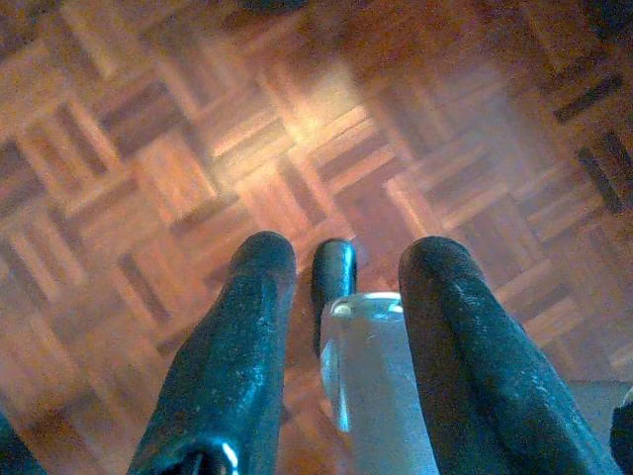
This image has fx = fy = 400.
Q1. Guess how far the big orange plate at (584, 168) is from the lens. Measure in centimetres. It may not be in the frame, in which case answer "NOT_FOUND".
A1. NOT_FOUND

